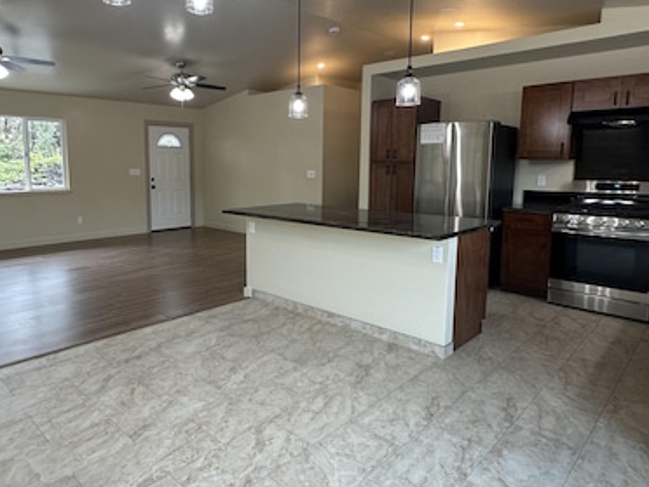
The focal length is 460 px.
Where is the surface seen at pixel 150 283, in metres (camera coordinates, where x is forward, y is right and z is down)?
(4.84, -1.93, 0.43)

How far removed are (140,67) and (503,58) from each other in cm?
449

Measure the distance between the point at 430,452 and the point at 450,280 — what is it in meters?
1.29

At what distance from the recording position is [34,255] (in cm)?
605

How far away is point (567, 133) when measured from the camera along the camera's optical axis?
4.63 metres

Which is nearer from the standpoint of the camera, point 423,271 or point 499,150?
point 423,271

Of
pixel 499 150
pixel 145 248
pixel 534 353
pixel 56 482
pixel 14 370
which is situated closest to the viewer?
pixel 56 482

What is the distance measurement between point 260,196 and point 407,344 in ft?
16.3

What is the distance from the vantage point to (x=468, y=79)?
550cm

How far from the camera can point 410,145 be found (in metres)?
5.28

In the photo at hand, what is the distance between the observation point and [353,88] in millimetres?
7766

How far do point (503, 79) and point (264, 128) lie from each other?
12.5ft

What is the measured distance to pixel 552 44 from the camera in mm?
4314

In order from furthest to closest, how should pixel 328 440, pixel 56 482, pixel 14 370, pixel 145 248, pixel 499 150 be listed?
pixel 145 248 > pixel 499 150 > pixel 14 370 > pixel 328 440 > pixel 56 482

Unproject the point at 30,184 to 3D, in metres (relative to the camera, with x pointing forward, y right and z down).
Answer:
(6.62, -4.64, -0.94)

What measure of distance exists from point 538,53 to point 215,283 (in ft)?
13.3

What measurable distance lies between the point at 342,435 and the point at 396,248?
4.89ft

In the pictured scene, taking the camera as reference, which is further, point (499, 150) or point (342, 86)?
point (342, 86)

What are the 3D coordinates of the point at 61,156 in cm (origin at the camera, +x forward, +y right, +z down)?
(689, -431, -143)

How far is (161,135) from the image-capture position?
26.5ft

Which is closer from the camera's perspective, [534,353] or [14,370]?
[14,370]

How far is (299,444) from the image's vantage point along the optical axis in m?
2.26

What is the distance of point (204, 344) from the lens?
3.33 m
